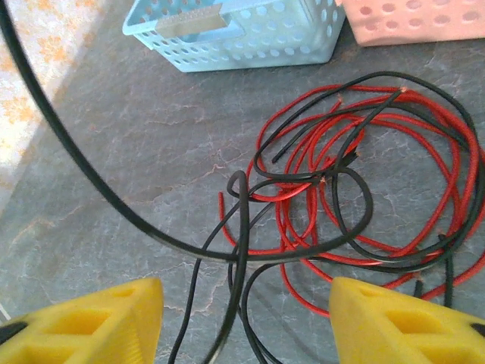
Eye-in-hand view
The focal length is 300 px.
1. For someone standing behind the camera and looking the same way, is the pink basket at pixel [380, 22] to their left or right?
right
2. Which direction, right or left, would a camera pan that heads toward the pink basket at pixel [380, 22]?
right
